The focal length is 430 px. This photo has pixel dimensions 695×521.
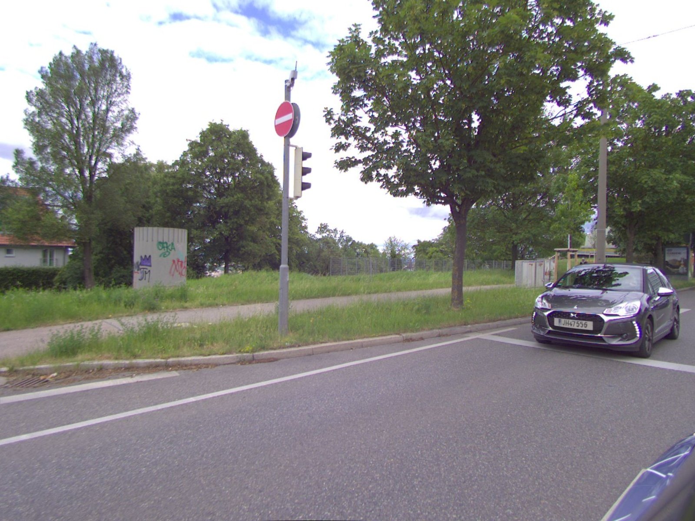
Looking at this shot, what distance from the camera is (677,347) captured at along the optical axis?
778cm

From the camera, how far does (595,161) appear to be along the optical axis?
21856 millimetres

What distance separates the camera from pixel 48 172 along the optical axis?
3005cm

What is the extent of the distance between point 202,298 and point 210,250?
77.7ft

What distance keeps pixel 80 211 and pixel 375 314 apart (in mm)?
30005

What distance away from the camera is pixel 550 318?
7.59m

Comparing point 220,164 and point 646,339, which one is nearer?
point 646,339

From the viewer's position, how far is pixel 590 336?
7233 mm

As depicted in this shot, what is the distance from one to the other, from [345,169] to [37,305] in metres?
7.85

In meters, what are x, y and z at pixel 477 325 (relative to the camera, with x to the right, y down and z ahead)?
(2.72, 1.32, 9.36)

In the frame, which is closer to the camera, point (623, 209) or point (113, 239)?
point (623, 209)

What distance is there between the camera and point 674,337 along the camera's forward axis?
8899 mm

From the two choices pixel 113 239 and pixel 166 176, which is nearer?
pixel 166 176

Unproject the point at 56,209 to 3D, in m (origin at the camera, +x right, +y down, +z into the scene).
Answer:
(-21.03, -3.51, 29.56)

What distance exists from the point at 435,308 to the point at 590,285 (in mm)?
3551

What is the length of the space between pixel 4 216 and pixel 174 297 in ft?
91.6

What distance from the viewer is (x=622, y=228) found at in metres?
24.3

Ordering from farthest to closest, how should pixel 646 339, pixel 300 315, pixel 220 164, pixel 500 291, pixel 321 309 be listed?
pixel 220 164
pixel 500 291
pixel 321 309
pixel 300 315
pixel 646 339

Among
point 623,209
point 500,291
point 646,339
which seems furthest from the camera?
point 623,209

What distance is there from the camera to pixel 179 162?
35974 millimetres

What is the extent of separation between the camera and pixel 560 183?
2369 centimetres

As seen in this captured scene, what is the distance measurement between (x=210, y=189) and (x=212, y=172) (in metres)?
4.04

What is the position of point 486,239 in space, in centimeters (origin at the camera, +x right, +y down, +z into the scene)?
(1101, -160, 3539)
